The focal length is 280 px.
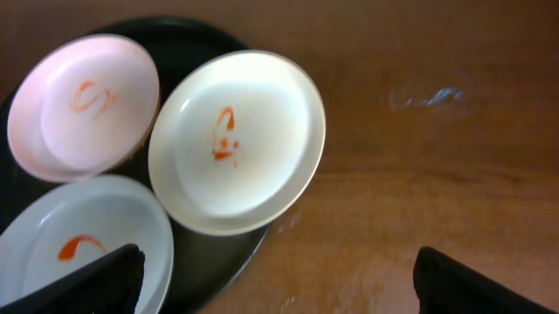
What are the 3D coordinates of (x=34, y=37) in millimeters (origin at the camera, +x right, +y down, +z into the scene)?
(-356, -174, 413)

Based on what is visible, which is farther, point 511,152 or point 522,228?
point 511,152

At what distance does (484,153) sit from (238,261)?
259mm

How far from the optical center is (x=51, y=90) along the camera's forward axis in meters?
0.358

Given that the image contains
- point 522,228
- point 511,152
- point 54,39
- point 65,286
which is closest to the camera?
point 65,286

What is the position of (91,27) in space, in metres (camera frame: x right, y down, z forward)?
(-0.269, -0.186, 0.406)

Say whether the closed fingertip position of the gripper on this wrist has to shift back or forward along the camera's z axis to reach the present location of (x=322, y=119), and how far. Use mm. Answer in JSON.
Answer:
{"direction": "forward", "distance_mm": 161}

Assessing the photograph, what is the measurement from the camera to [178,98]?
1.025 ft

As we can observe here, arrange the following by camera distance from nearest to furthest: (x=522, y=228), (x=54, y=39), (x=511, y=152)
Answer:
1. (x=522, y=228)
2. (x=511, y=152)
3. (x=54, y=39)

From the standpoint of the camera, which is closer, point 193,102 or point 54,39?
point 193,102

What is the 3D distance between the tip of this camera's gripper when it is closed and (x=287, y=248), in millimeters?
183

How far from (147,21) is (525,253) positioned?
0.478 metres

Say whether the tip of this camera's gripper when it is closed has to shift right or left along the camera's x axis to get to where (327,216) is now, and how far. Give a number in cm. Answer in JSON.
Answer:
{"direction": "right", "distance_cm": 4.9}

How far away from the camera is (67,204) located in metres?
0.295

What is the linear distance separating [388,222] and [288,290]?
11.2 cm

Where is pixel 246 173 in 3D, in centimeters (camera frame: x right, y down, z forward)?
(-3.0, 1.7, 27.9)

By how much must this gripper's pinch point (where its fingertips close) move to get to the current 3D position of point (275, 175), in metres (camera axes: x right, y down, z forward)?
(-0.001, -0.016, 0.175)

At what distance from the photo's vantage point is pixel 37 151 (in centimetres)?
32.9

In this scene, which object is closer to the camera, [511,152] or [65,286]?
[65,286]

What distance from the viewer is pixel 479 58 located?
312 millimetres

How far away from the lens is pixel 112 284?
0.255 feet

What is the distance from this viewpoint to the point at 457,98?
0.980 feet

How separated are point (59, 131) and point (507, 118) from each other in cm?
50.4

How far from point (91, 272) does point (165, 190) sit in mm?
219

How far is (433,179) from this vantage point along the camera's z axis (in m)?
0.274

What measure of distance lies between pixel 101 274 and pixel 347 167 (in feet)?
0.807

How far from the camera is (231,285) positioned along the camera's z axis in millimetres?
265
